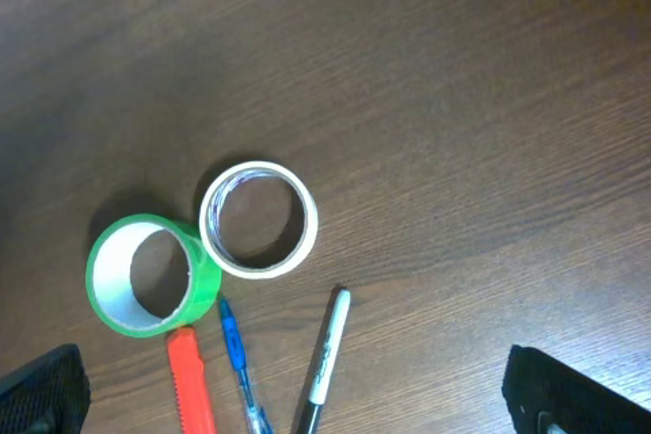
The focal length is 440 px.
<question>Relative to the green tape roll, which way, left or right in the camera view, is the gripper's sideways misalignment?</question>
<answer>right</answer>
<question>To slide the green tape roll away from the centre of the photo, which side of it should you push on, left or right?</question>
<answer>right</answer>
